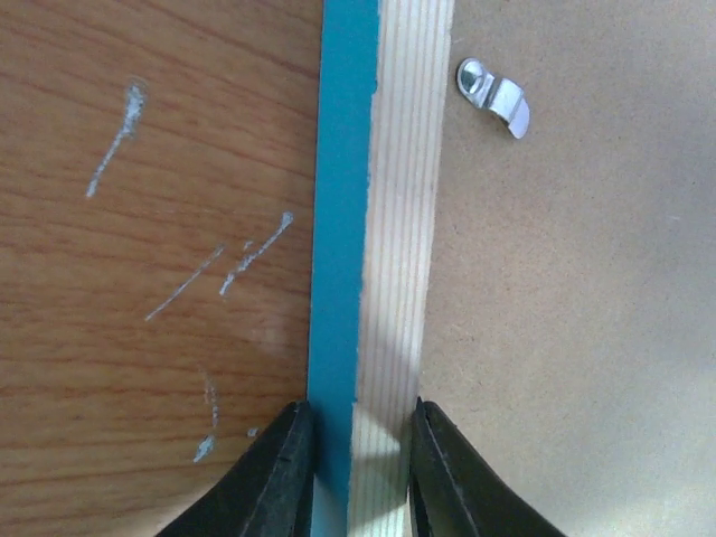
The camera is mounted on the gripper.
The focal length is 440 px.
When the point at (467, 82) and the point at (64, 84) are compared by camera distance, the farther is the point at (467, 82).
As far as I can tell, the point at (446, 328) is 11.2 centimeters from the camera.
The distance between the lens and the point at (647, 175) is 14.5 centimeters.
The distance from the camera to the point at (276, 66) is 7.9 centimeters.
As far as I can tell, the point at (546, 227) is 12.4 centimeters from the camera.
The range from the camera to the point at (18, 318) is 6.7 centimeters.
